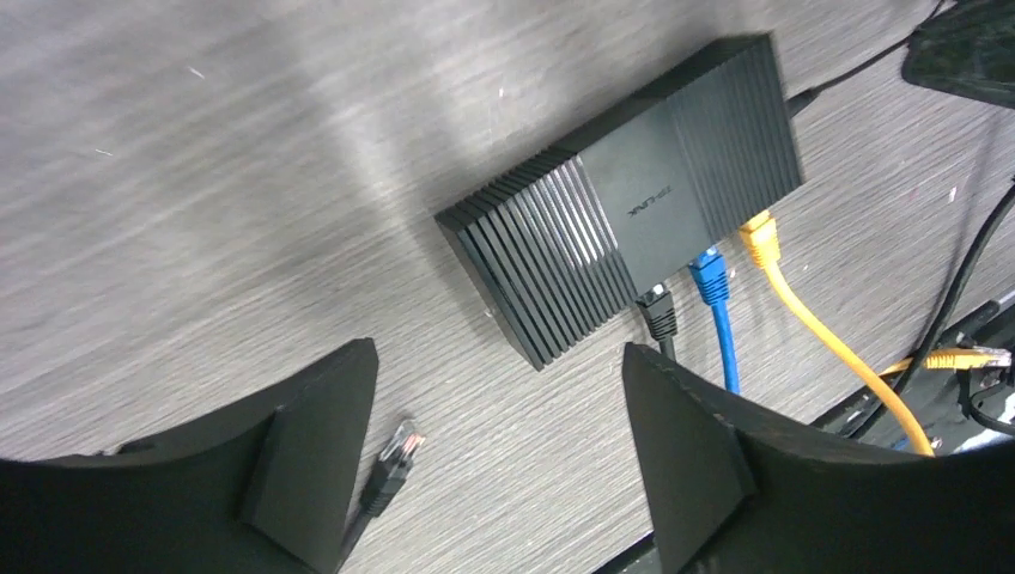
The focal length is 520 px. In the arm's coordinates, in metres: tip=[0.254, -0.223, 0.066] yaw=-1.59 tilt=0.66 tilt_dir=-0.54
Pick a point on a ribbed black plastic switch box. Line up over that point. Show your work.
Ribbed black plastic switch box: at (597, 218)
Spot straight below the gripper: (443, 290)
Error right in the picture: about 0.051 m
Error up in the picture: about 0.030 m
Picture right, in the arm's axes = (cos(yaw), sin(yaw)) = (cos(-1.59), sin(-1.59)) = (-0.019, -1.000)
Picture up, in the arm's axes = (-sin(yaw), cos(yaw)) = (1.000, -0.019)
Move = error right * picture right + error up * picture up = 0.051 * (-0.019, -1.000) + 0.030 * (1.000, -0.019) = (0.029, -0.052) m
Goal = tip + move = (0.254, -0.223) + (0.029, -0.052) = (0.283, -0.275) m
Distance to move = sqrt(0.029^2 + (-0.052)^2) = 0.060 m
Already lined up (within 0.02 m)? 0.060 >= 0.02, so no
